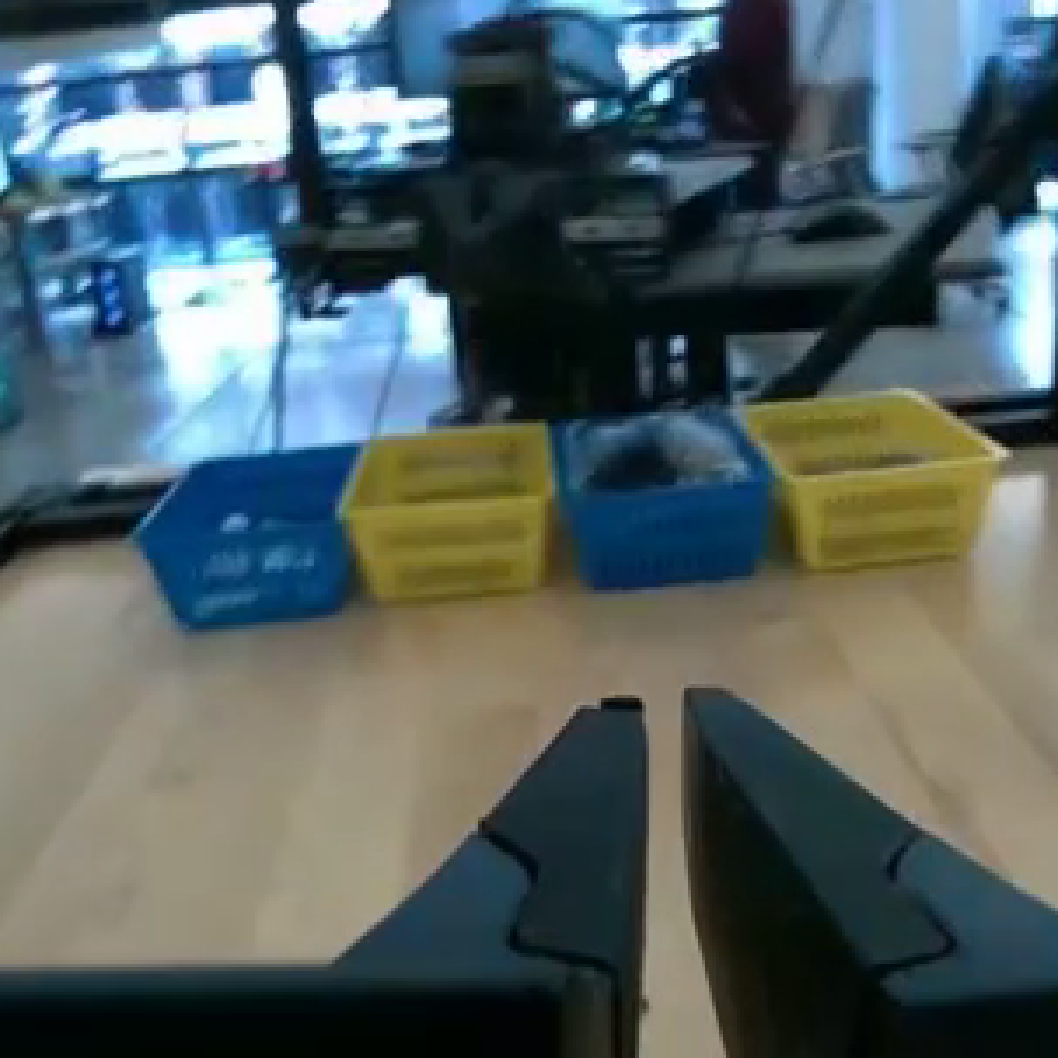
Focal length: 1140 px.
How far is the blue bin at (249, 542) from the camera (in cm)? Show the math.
Physical span ≈ 10.6 cm
Edge pixels: (139, 551), (344, 528)
Span in the image = √((344 - 139)² + (551 - 528)²) = 206 px
Distance = focal length × physical span / span in the image = 1140 × 10.6 / 206 = 58.7 cm
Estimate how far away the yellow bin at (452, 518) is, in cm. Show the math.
Physical span ≈ 10.9 cm
Edge pixels: (344, 523), (552, 505)
Span in the image = √((552 - 344)² + (523 - 505)²) = 209 px
Distance = focal length × physical span / span in the image = 1140 × 10.9 / 209 = 59.5 cm
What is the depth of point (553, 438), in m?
0.696
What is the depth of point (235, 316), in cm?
489.1
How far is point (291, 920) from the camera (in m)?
0.373
